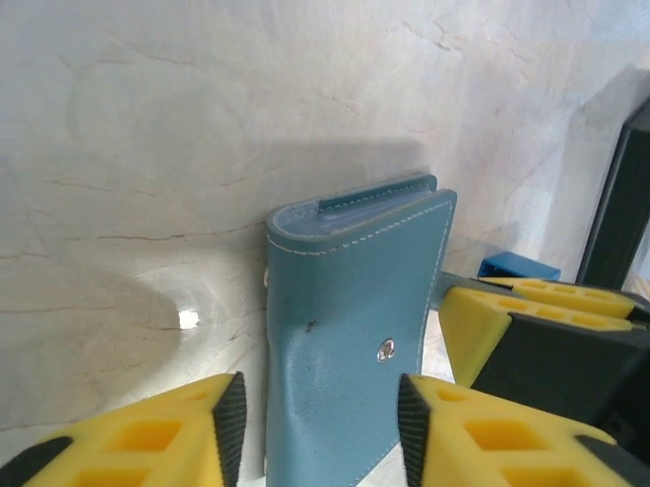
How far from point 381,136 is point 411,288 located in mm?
50

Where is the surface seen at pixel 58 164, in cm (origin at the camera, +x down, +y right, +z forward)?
(-1.3, -4.3, 6.5)

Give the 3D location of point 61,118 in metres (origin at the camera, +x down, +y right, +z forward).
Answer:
(-0.020, -0.041, 0.063)

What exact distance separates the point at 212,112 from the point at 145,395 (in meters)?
0.067

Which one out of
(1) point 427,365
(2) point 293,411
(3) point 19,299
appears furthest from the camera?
(1) point 427,365

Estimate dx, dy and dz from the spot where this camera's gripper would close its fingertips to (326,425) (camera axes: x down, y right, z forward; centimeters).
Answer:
(2.1, 0.1, 3.1)

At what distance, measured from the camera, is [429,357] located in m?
0.216

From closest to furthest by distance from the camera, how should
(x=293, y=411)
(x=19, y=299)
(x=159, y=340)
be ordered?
(x=19, y=299), (x=159, y=340), (x=293, y=411)

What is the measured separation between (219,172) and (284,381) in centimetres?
5.8

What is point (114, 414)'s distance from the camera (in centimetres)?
6.9

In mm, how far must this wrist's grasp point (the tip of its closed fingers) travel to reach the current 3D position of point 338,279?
28

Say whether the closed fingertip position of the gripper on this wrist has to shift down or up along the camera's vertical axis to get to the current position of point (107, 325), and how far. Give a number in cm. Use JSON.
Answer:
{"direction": "up", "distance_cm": 1.9}

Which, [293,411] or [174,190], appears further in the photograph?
[293,411]

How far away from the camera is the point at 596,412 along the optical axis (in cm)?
11.6

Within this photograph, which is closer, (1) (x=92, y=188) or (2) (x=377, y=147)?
(1) (x=92, y=188)

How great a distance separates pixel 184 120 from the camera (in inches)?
3.06

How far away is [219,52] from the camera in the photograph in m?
0.078

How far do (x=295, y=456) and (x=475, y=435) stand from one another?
68 millimetres

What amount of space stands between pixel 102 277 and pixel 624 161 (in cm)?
44.2

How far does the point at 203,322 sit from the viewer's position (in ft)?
0.324

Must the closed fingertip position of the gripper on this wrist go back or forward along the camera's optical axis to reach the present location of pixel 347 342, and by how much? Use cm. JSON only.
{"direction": "forward", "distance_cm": 2.3}

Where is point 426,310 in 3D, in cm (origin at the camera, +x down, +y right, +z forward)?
(2.4, 3.9, 14.5)

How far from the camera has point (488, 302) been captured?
0.472 ft

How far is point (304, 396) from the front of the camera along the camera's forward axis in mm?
112

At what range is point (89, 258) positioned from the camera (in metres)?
0.074

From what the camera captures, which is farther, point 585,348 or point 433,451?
point 585,348

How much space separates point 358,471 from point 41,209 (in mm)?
139
